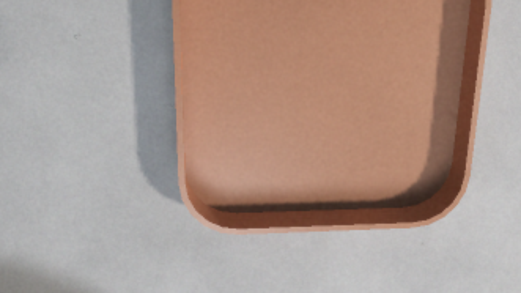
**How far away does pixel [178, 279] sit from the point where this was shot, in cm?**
27.4 centimeters

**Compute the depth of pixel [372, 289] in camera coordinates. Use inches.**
11.2 inches

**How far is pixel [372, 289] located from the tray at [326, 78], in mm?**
90 millimeters

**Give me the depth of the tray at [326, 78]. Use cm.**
25.1 centimeters

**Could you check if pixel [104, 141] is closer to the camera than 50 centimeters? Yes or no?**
yes

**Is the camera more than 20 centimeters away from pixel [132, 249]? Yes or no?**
yes

